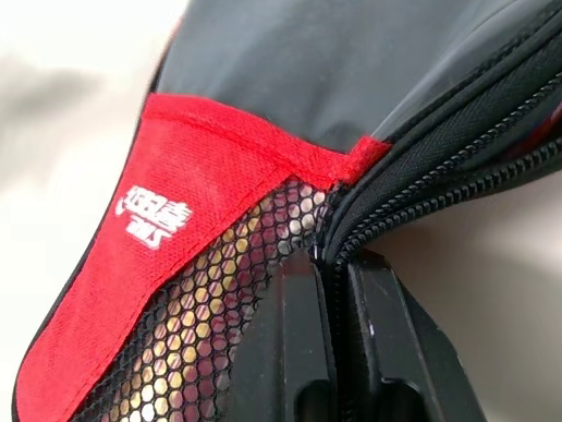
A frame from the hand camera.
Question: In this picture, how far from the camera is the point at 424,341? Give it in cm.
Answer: 6.6 cm

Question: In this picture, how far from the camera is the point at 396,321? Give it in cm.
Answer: 6.8 cm

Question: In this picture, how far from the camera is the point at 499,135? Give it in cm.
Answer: 7.9 cm

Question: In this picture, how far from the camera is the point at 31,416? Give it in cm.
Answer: 13.8 cm

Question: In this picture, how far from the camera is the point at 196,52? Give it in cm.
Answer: 15.8 cm

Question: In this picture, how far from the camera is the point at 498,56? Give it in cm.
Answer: 7.8 cm

